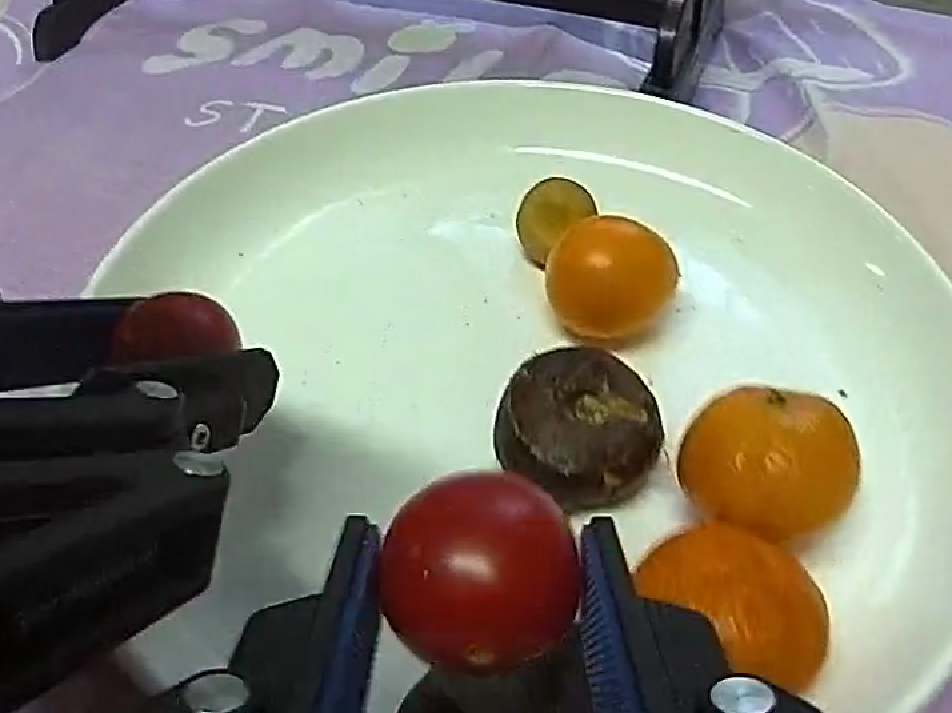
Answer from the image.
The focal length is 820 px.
(1) How wide does the red tomato at pixel (480,565) measure?
Solution: The breadth of the red tomato at pixel (480,565) is about 2.8 centimeters.
(2) What's the camera's distance to the dark red fruit at pixel (178,324)?
Solution: The dark red fruit at pixel (178,324) sits 16.0 centimeters from the camera.
(3) In this picture, how far from the camera is the white oval plate at pixel (355,235)?
Solution: From the viewpoint of this photo, the white oval plate at pixel (355,235) is 27.3 centimeters away.
(4) The dark brown fruit at pixel (578,421) is how far from the camera?
Solution: Looking through the camera, the dark brown fruit at pixel (578,421) is about 19.4 centimeters away.
